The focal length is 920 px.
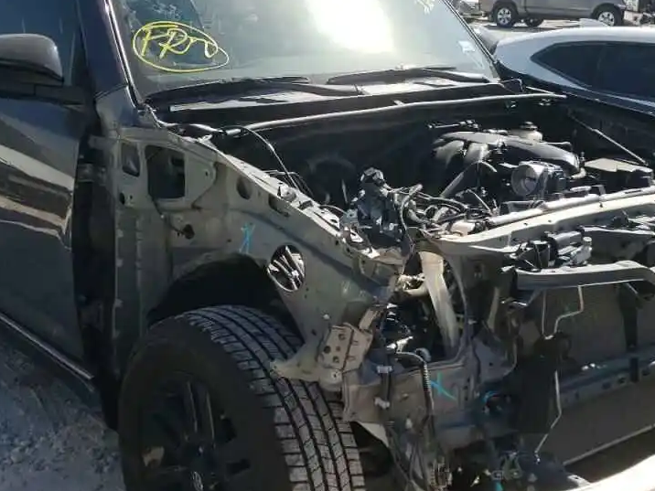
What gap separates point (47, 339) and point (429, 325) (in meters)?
1.66

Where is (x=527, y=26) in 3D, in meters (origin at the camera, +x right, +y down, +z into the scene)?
(6.38, -6.97, 29.89)

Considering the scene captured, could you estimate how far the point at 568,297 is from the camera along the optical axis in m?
2.51

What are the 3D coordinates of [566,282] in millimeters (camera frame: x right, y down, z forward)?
(585, 93, 2262)

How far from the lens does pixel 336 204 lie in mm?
3150

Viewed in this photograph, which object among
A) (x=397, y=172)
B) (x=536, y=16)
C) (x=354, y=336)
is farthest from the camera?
(x=536, y=16)

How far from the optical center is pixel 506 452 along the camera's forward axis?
2.40 metres

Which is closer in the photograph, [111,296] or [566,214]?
[566,214]

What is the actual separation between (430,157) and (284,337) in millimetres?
1205

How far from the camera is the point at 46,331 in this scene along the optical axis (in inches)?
134

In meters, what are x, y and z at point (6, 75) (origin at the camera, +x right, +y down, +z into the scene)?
(-1.05, -0.56, 3.03)

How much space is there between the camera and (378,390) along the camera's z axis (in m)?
2.21

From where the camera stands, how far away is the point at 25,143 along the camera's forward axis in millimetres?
3230

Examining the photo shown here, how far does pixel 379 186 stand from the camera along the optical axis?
2505 mm

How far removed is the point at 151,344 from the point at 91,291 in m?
0.55

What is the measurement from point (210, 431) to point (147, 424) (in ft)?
0.98

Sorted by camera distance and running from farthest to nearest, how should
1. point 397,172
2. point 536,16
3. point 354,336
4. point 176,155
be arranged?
point 536,16
point 397,172
point 176,155
point 354,336

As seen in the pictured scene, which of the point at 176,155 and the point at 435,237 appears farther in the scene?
the point at 176,155

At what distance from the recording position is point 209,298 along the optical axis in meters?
2.95

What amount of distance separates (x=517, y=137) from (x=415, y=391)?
5.10 feet

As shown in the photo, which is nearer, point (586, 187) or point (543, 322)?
point (543, 322)

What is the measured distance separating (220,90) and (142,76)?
268 mm

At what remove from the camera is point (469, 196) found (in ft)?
9.94
